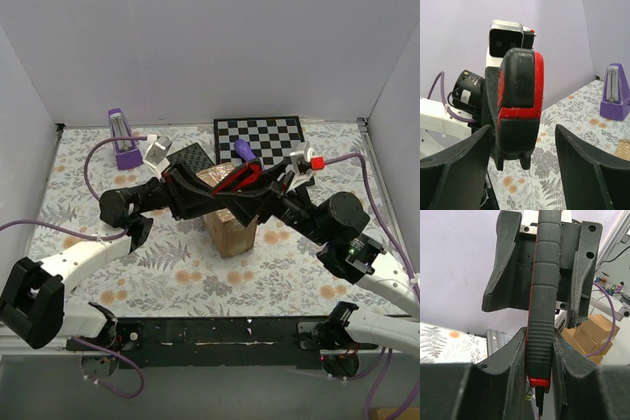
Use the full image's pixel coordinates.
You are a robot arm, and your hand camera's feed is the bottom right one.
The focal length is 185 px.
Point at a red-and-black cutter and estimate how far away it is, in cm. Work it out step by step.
Pixel: (543, 288)
Edges: (530, 291), (556, 293)
Apparent size = √((556 - 530)² + (293 - 291)²) = 26 px
Real size ≈ 1.7 cm
Distance from the camera = focal length × real size / apparent size = 185 × 1.7 / 26 = 12.1 cm
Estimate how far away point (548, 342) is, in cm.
11.6
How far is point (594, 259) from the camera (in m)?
0.185
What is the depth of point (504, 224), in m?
0.184
